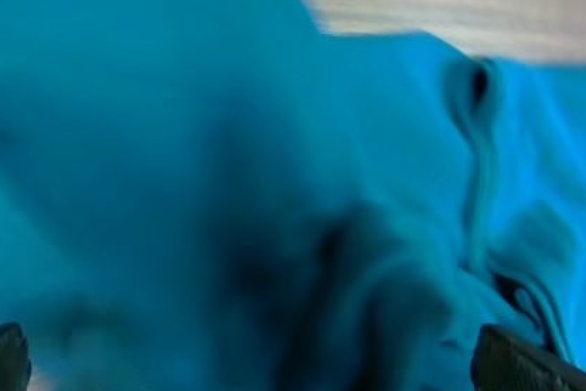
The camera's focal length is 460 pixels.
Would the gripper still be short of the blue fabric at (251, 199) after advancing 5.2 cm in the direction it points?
Yes.
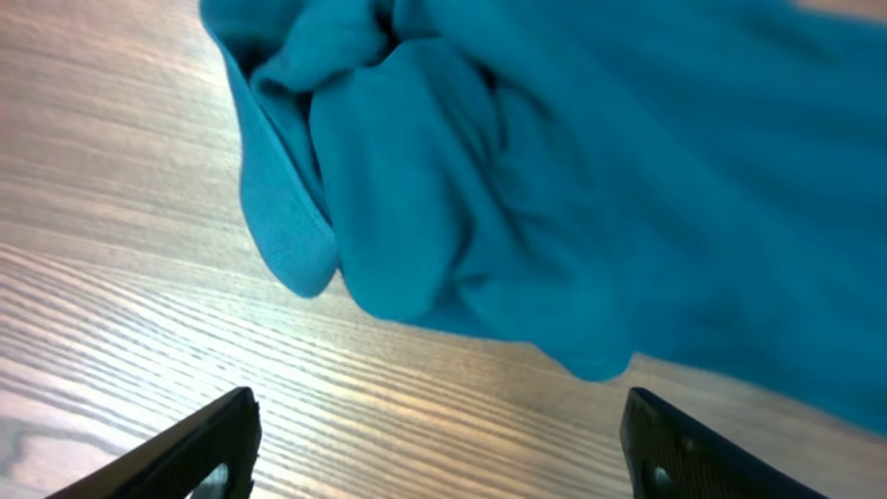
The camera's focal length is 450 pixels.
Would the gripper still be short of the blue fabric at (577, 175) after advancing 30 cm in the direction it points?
No.
